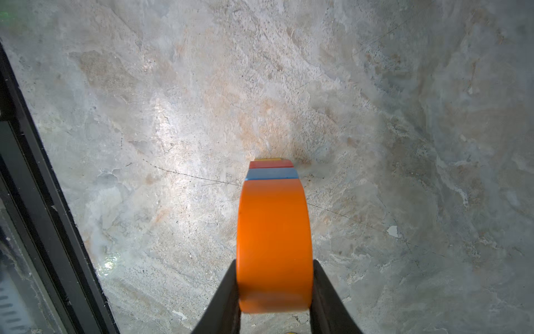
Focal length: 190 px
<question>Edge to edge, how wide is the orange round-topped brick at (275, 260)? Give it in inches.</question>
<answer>1.2 in</answer>
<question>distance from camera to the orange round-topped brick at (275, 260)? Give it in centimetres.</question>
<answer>7.8 cm</answer>
